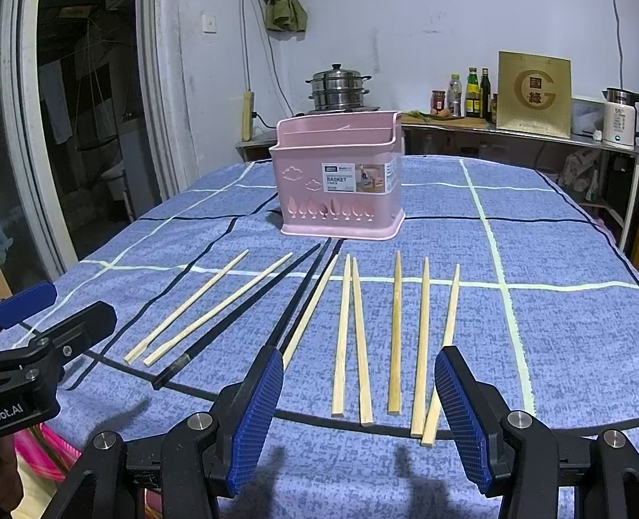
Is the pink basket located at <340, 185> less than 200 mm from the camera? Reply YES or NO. NO
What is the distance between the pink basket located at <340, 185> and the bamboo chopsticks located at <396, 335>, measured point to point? ~196 mm
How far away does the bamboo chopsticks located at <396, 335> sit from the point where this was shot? Its depth is about 236 mm.
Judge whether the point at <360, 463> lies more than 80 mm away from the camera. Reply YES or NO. YES
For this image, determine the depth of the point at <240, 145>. I'd say 1493 mm.
